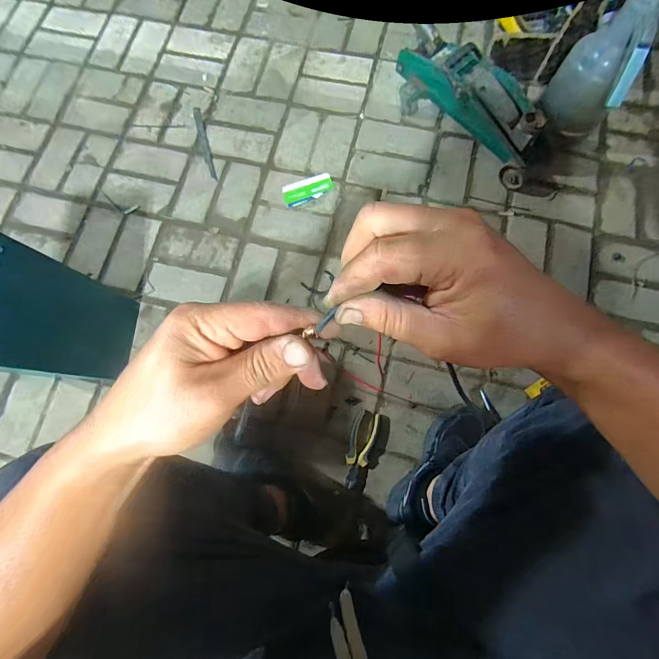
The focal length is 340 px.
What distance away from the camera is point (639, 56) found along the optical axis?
0.58 metres

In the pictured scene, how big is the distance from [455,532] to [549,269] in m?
0.65

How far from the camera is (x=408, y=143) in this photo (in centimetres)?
82.9

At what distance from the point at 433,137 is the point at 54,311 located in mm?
881

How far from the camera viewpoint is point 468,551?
327 mm

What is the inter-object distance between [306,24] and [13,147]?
0.84 m

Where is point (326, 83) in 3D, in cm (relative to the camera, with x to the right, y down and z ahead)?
(-0.9, -65.2, 88.8)

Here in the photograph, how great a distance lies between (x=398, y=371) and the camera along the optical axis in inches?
28.06

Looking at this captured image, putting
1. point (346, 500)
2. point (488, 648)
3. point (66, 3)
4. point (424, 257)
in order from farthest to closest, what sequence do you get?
point (66, 3) > point (346, 500) > point (488, 648) > point (424, 257)

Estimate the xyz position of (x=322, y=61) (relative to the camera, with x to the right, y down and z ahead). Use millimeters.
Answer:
(-19, -722, 905)

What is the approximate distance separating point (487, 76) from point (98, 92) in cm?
96.8

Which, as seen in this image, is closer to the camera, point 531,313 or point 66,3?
point 531,313

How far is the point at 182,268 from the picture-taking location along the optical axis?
0.78m

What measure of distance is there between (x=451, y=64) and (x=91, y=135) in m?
0.89

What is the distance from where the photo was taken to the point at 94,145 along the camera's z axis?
2.809ft

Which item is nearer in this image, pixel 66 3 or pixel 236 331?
pixel 236 331

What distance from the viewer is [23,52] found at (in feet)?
3.02

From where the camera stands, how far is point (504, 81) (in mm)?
740

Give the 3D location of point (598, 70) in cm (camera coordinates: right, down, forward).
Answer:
(54.0, -52.0, 67.3)

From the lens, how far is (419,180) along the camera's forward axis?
81.0 centimetres

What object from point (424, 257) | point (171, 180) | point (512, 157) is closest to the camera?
point (424, 257)

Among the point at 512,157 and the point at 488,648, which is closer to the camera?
the point at 488,648

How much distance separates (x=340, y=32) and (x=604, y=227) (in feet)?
2.77
